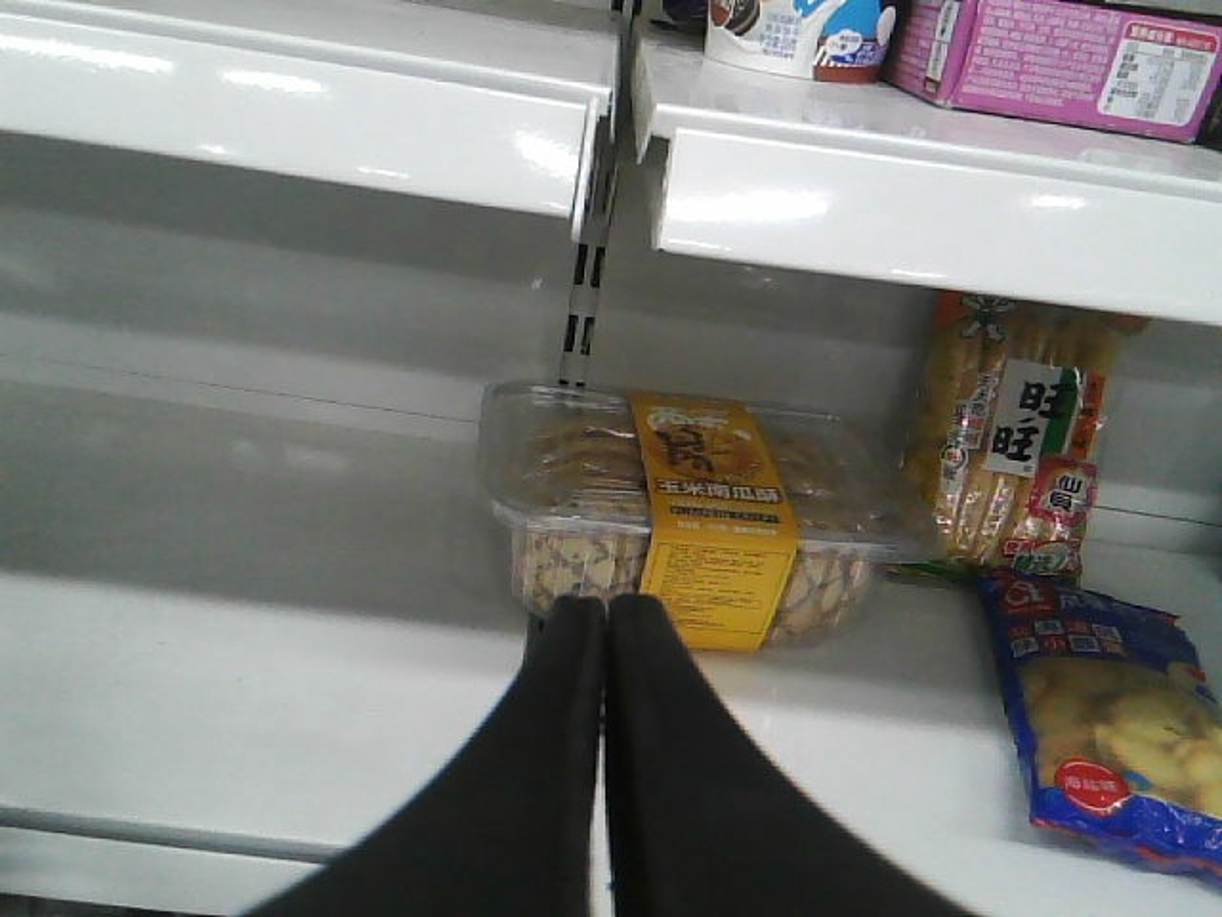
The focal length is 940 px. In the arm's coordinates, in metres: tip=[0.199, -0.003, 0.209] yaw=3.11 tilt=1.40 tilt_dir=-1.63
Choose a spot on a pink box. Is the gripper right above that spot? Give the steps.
Pink box: pixel (1062, 62)
Spot straight below the gripper: below the picture
Error right in the picture ≈ 0.137 m
Error up in the picture ≈ 0.225 m
Picture right, in the arm's axes = (cos(yaw), sin(yaw)) = (cos(3.11), sin(3.11)) = (-1.000, 0.032)
Picture up, in the arm's axes = (-sin(yaw), cos(yaw)) = (-0.032, -1.000)
Move = error right × picture right + error up × picture up = 0.137 × (-1.000, 0.032) + 0.225 × (-0.032, -1.000) = (-0.144, -0.221) m
Goal = tip + move = (0.199, -0.003) + (-0.144, -0.221) = (0.055, -0.224) m
Distance to move = √((-0.144)² + (-0.221)²) = 0.264 m
Lined up (within 0.02 m)? 0.264 ≥ 0.02, so no
